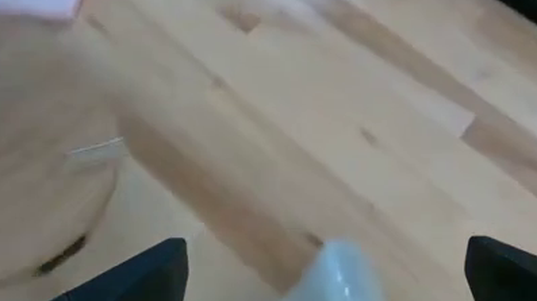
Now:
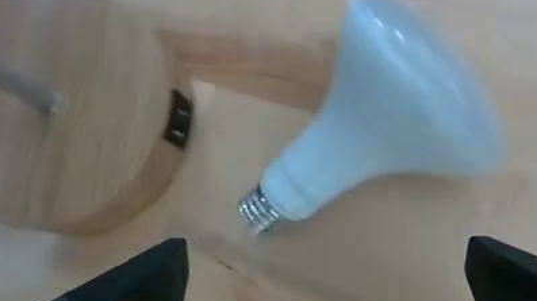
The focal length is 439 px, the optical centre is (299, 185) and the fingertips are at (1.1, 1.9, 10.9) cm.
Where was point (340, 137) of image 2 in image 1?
out of view
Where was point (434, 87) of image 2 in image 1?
out of view
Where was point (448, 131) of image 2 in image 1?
out of view
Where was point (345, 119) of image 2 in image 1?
out of view
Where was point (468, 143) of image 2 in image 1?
out of view
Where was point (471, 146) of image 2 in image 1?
out of view
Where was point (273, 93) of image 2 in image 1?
[251, 259]
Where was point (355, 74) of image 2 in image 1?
[308, 300]
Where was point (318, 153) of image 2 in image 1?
out of view
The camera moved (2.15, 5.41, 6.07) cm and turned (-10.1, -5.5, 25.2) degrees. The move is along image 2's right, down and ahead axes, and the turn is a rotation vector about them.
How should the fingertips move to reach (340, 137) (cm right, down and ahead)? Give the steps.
Same point in image 1: out of view, so can't triangulate
Depth ≈ 19.4 cm
Right of the camera = (x - centre x) · depth / focal length = (340 - 299) · 19.4 / 439 = 1.8 cm
Down from the camera = (y - centre y) · depth / focal length = (137 - 185) · 19.4 / 439 = -2.1 cm
From the fingertips = (right, down, depth) - fingertips = (1.8, -2.1, 19.4) - (1.1, 1.9, 10.9) = (0.7, -4.0, 8.5) cm
Would closing now pinch that exact spot? no
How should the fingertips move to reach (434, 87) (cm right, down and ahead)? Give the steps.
Same point in image 1: out of view, so can't triangulate
Depth ≈ 15.7 cm
Right of the camera = (x - centre x) · depth / focal length = (434 - 299) · 15.7 / 439 = 4.8 cm
Down from the camera = (y - centre y) · depth / focal length = (87 - 185) · 15.7 / 439 = -3.5 cm
From the fingertips = (right, down, depth) - fingertips = (4.8, -3.5, 15.7) - (1.1, 1.9, 10.9) = (3.7, -5.4, 4.8) cm
Would closing now pinch that exact spot? no
